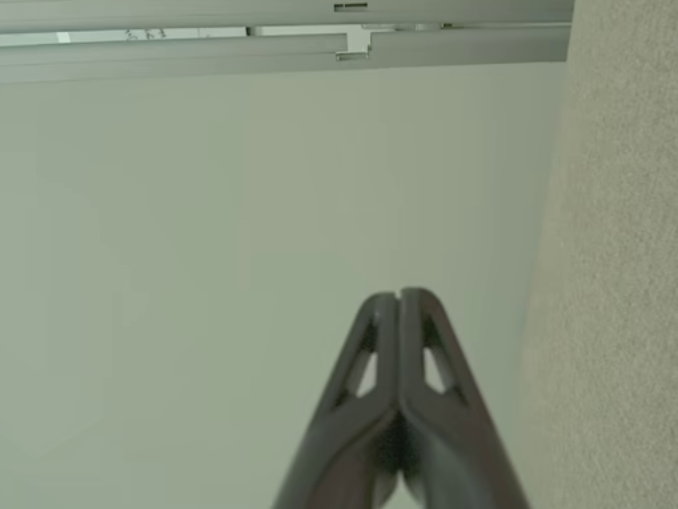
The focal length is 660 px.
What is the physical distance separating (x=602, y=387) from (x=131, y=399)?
1.999 feet

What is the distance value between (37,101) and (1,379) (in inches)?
13.19

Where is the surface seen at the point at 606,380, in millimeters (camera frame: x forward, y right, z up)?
(314, 131, -62)

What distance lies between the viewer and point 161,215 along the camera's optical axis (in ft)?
2.210

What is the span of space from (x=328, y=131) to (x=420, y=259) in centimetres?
17.7

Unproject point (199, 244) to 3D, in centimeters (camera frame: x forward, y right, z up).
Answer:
(69.3, -14.5, 1.0)

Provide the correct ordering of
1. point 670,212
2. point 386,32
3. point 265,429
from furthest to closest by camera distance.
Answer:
point 265,429, point 386,32, point 670,212

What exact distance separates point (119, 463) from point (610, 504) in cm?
68.0

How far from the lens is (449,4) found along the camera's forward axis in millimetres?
591

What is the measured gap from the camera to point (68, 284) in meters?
0.707

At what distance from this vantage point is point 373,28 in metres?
0.595

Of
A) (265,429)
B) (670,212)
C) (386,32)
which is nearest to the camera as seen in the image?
(670,212)

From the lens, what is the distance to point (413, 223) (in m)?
0.690

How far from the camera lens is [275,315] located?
740mm

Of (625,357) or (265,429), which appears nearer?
(625,357)

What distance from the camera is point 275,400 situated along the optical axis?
2.629 ft

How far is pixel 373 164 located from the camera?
2.152ft

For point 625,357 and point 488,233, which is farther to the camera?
point 488,233

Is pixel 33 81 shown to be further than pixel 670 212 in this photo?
Yes

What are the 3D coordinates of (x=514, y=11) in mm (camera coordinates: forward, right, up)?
(594, 162, 223)

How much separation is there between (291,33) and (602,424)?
0.432m

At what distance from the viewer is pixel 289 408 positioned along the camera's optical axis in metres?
0.813

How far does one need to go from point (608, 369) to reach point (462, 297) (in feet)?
1.429
